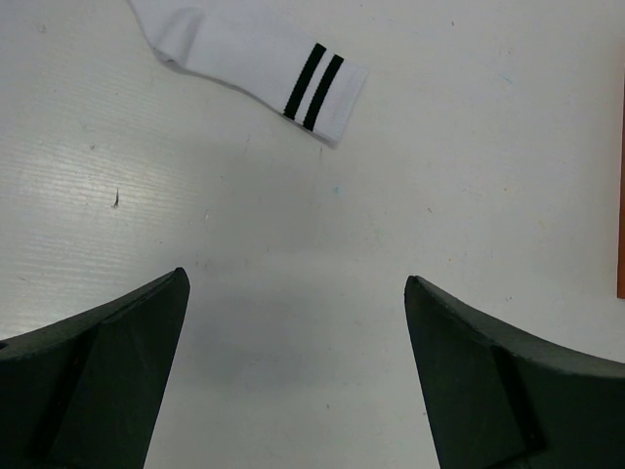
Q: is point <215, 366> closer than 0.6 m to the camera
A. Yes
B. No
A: A
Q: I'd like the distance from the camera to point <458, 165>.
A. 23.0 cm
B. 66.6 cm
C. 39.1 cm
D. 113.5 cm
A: C
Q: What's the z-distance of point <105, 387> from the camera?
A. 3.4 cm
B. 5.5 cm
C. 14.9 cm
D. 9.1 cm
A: D
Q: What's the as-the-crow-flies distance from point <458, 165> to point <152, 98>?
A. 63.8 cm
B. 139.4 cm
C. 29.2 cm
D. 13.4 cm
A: C
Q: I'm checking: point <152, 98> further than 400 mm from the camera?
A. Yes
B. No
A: B
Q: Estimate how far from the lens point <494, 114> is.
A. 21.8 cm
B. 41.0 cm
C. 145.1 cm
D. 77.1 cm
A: B
